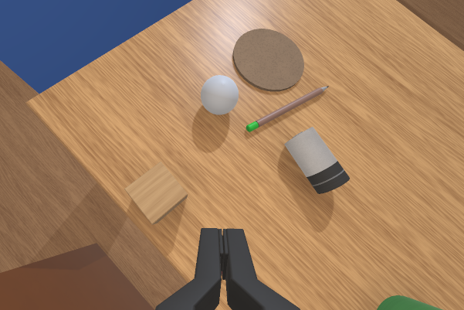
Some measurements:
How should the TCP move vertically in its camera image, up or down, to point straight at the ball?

Up, toward the ball.

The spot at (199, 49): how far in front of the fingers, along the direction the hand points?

Approximately 205 millimeters.

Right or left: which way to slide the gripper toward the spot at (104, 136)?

Hmm, left.

